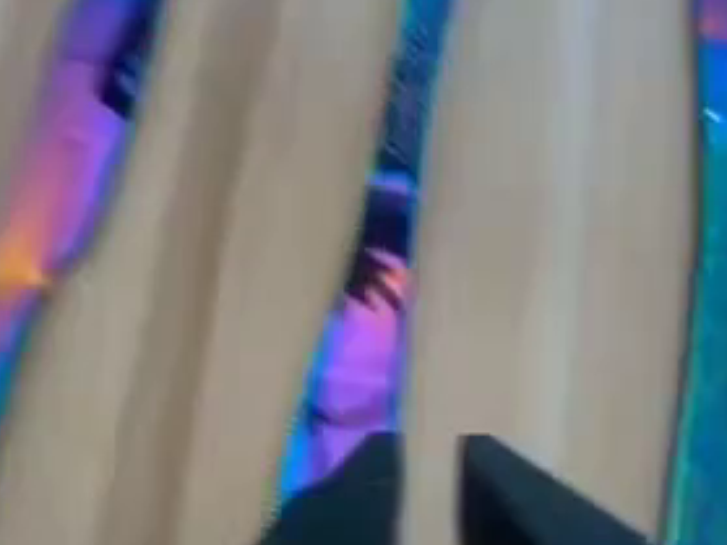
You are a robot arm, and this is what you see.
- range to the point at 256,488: 16.5 cm.
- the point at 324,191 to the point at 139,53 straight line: 5.4 cm.
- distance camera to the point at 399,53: 20.0 cm.
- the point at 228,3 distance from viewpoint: 20.1 cm.
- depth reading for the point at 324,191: 18.8 cm.
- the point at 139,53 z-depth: 19.5 cm.
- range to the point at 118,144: 18.8 cm.
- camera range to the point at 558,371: 17.8 cm.
